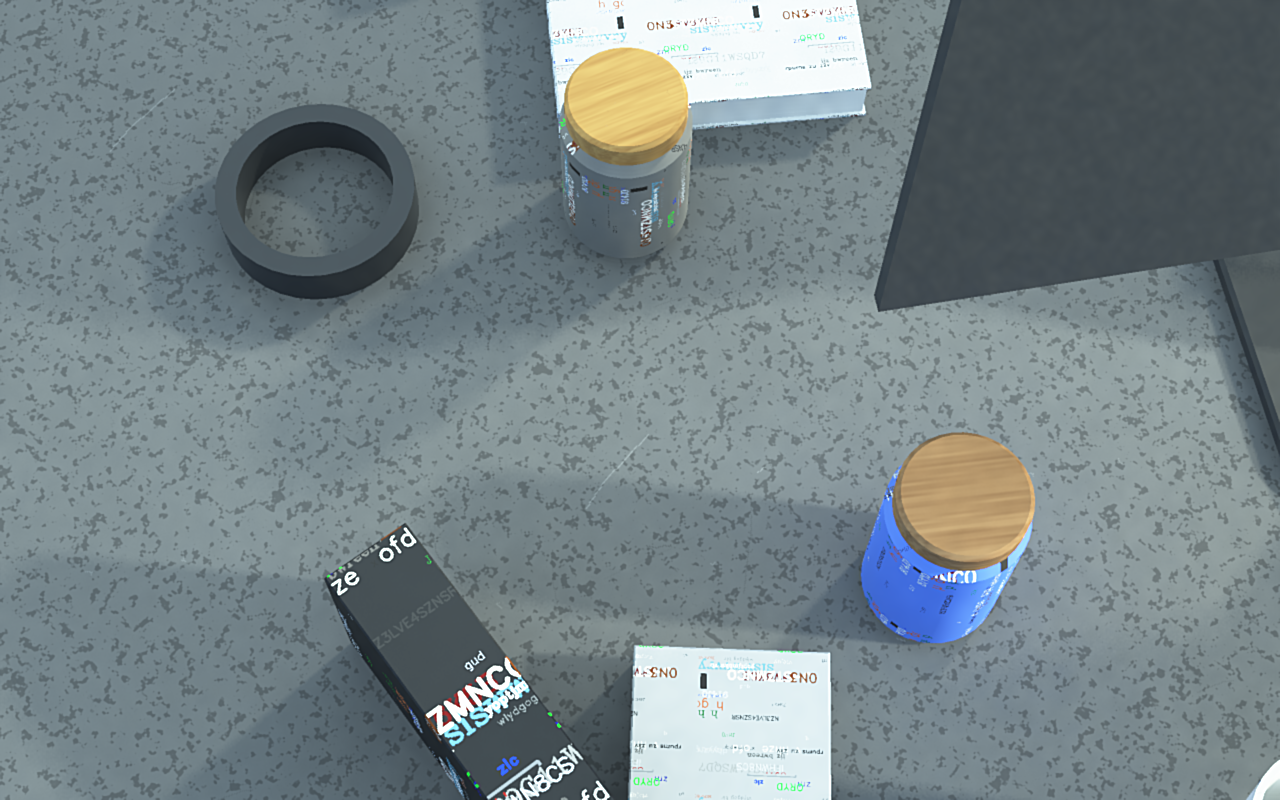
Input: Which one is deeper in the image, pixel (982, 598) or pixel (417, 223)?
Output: pixel (417, 223)
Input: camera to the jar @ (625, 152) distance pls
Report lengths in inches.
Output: 33.6 inches
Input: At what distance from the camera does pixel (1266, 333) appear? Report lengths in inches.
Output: 36.2 inches
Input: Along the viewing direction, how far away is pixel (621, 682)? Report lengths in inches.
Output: 33.7 inches
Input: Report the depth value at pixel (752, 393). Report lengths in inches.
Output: 36.0 inches
